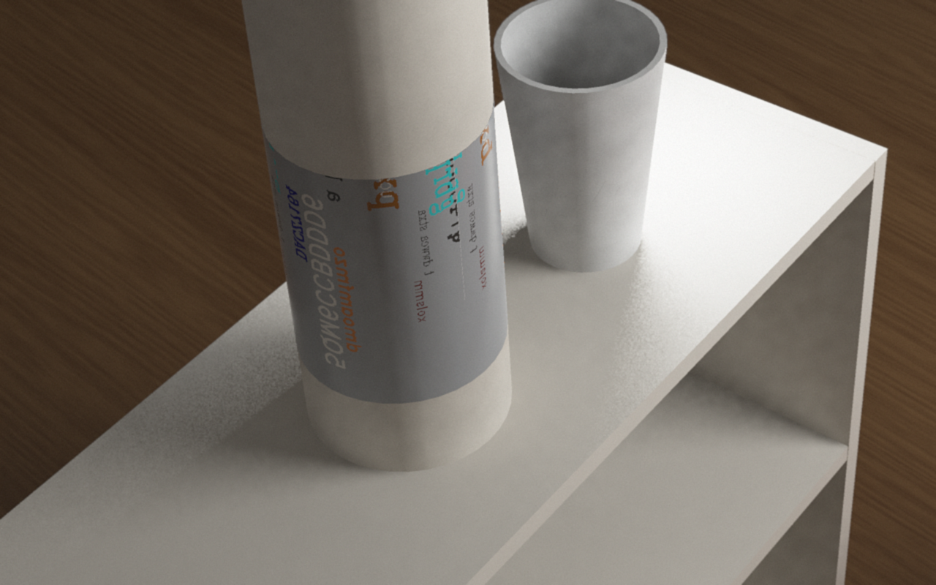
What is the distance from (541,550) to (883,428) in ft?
1.372

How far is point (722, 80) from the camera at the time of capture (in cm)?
170.4

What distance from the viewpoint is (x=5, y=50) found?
1798mm

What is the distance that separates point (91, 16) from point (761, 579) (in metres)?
0.898

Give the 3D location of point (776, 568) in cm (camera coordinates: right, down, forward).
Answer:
(18.3, 16.4, 121.0)

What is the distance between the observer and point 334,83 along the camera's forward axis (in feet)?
2.331

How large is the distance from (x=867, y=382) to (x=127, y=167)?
627 millimetres

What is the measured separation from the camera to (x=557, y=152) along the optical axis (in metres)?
0.873

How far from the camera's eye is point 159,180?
164.9 cm

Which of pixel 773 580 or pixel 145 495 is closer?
pixel 145 495

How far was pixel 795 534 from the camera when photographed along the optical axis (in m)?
1.179

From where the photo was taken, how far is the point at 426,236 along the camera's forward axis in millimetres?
760

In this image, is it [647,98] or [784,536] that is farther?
[784,536]

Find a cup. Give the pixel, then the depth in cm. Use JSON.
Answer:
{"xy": [582, 129], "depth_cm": 86.0}

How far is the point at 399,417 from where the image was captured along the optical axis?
2.691 ft

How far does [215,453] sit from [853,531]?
0.601 meters

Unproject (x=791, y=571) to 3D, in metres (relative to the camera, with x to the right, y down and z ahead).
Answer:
(0.191, 0.164, 1.202)

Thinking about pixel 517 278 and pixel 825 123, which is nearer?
pixel 517 278
